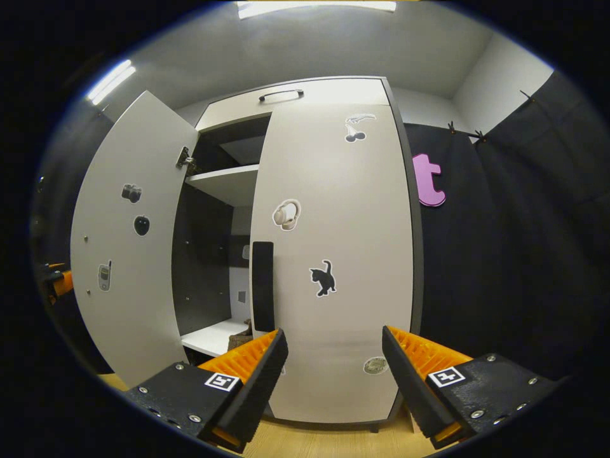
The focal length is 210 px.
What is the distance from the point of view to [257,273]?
0.921ft

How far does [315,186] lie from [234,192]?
363 millimetres

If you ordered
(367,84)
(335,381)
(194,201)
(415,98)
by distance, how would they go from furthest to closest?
(415,98) → (194,201) → (367,84) → (335,381)

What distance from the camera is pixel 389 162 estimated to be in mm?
306

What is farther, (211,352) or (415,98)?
(415,98)

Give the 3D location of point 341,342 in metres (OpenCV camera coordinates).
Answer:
(0.050, 0.195, 0.260)

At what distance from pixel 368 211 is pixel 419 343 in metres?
0.230

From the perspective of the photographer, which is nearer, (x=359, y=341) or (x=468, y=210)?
(x=359, y=341)

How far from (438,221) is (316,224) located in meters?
0.585

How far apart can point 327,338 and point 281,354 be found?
165 millimetres

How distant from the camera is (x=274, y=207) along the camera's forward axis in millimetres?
329

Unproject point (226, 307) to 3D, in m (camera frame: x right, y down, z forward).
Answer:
(-0.294, 0.317, 0.652)

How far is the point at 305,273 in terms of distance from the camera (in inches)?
11.55

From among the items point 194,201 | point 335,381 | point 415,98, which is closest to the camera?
point 335,381

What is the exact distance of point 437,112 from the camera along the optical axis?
116.2 cm

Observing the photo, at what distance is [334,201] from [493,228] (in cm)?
75.2

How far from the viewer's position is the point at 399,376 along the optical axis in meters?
0.081

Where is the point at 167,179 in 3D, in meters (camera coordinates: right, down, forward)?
(-0.344, -0.139, 0.404)

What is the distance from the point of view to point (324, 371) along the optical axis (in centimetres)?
25.4

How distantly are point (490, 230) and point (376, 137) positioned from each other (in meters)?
0.681

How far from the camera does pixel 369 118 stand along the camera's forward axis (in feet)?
1.110

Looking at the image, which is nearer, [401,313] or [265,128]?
[401,313]

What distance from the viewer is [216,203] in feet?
2.120
